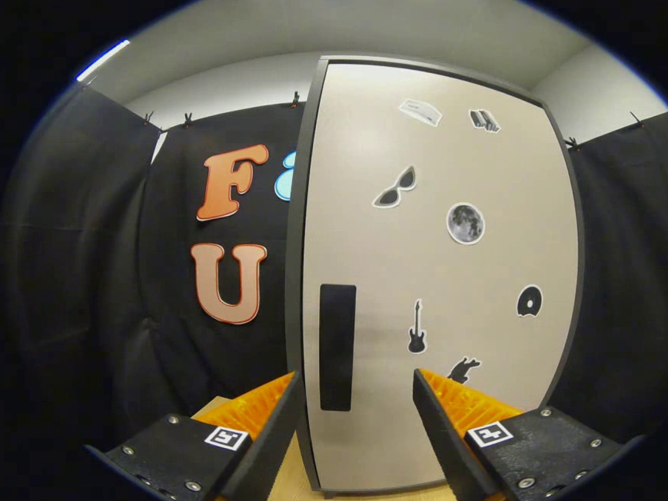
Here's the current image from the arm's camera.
1. the depth at the shoe cabinet door at (440, 275)? Measure in mm. No need to be exact.
212mm.
2. What's the z-distance of the dark handle at (338, 346) from the camera? Measure in mm. No need to be exact.
214mm.
3. Tell me how far into the scene pixel (516, 352) sits, measured from the camera. Measure in mm. No need to be exact.
200mm.
4. Camera-to-pixel (343, 108) range? Measure in mm. No need to be exact.
228mm.
5. Compute the depth of pixel (306, 233) in camera coordinates. Measure in mm. No need to be exact.
221mm.
6. Next, the distance between pixel (440, 101) and the shoe cabinet door at (440, 275). Measure in mm. No need to be exact.
228mm.
7. Determine the distance from pixel (516, 352) to the dark handle at (338, 346). Measure in mm. No need to be exact.
198mm.
8. How far back from the lens is pixel (487, 359)? Measure in mm. No need to be exact.
203mm.
